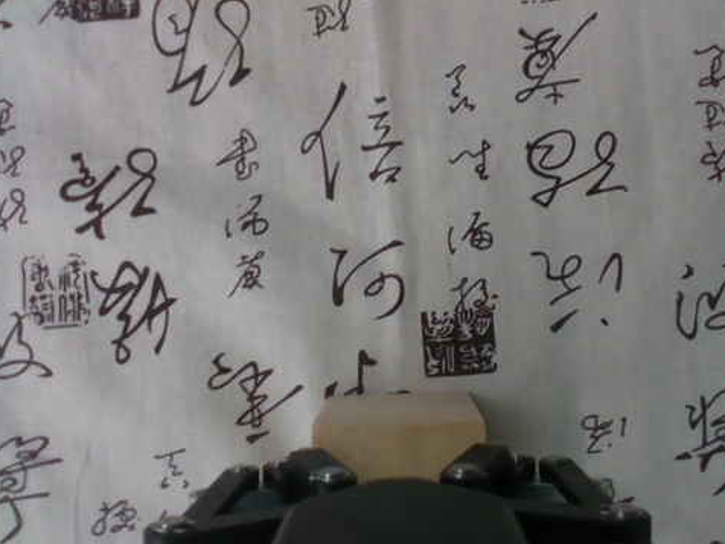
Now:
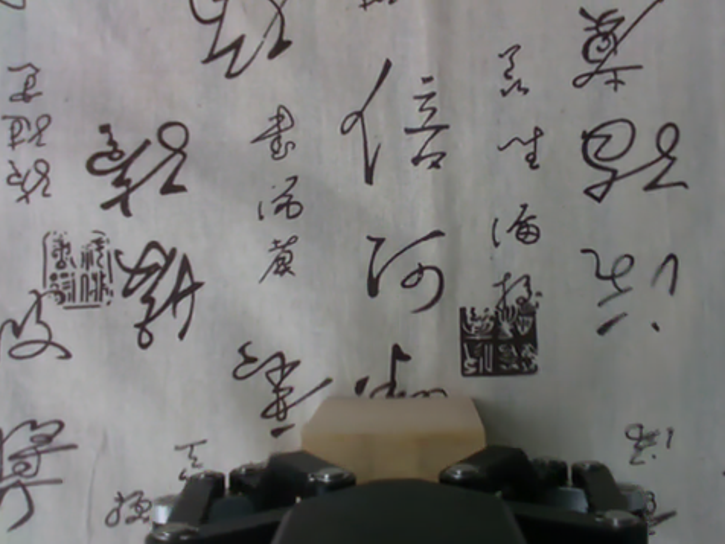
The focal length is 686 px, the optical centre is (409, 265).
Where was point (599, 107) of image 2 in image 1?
[541, 119]
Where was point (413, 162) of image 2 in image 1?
[371, 177]
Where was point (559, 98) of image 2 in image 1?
[504, 112]
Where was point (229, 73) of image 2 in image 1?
[193, 101]
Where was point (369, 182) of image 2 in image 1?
[330, 197]
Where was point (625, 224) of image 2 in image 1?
[571, 227]
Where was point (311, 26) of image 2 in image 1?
[269, 55]
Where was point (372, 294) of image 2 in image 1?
[337, 303]
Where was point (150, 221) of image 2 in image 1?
[122, 243]
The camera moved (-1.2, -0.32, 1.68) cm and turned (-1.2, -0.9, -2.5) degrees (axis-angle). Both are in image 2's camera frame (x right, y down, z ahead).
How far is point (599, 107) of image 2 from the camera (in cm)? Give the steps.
Match in image 1: (541, 119)
Lens distortion: small
Without the rotation = (541, 119) rotated by (1.2, 0.9, 2.5) degrees = (559, 110)
Disparity in x = 559 - 599 = -40 px
Pixels from centre = 559 - 409 = 150 px
Depth = (focal length × move right - pixels from centre × move ahead) / disparity = (686 × (-1.2) - 150 × 1.68) / (-40) = (-823.2 - 252) / (-40) = -1075.2 / (-40) = 26.9 cm
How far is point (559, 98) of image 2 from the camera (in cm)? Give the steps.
Match in image 1: (504, 112)
Lens distortion: small
Without the rotation = (504, 112) rotated by (1.2, 0.9, 2.5) degrees = (522, 101)
Disparity in x = 522 - 559 = -37 px
Pixels from centre = 522 - 409 = 113 px
Depth = (focal length × move right - pixels from centre × move ahead) / disparity = (686 × (-1.2) - 113 × 1.68) / (-37) = (-823.2 - 189.84) / (-37) = -1013.04 / (-37) = 27.4 cm
